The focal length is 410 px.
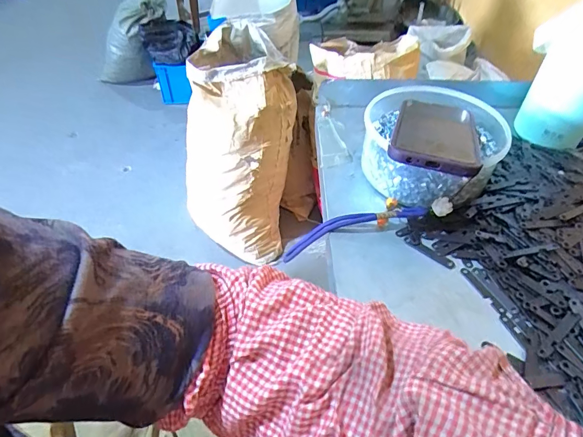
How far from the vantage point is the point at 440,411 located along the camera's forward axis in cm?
20.5

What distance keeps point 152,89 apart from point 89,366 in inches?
92.54

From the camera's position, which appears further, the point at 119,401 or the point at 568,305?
the point at 568,305

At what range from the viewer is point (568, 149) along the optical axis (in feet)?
1.658

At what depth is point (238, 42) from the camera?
1.558 metres

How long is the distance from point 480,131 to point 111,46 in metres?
2.011

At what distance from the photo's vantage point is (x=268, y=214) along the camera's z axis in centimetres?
139.2

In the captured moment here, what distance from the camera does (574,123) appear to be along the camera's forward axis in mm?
486

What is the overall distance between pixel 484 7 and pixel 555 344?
8.882 ft

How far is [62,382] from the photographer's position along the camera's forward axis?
0.206 metres

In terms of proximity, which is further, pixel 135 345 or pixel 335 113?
pixel 335 113

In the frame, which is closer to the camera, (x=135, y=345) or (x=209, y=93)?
(x=135, y=345)

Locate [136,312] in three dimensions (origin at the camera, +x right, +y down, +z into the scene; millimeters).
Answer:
(-86, 52, 228)

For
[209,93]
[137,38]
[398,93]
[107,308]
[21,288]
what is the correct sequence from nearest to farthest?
1. [21,288]
2. [107,308]
3. [398,93]
4. [209,93]
5. [137,38]

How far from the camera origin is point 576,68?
46.7 cm

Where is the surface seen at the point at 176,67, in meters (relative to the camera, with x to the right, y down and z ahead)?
(-0.584, -0.767, 2.079)

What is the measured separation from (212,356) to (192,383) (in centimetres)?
1.9

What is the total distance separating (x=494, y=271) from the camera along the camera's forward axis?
1.236 feet

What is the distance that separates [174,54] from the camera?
2.262 metres

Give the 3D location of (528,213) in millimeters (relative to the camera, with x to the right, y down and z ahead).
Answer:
(242, -6, 417)

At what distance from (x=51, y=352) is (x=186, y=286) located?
8.1 cm

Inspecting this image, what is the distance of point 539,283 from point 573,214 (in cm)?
10.4

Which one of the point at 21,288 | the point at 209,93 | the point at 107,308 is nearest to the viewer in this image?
the point at 21,288
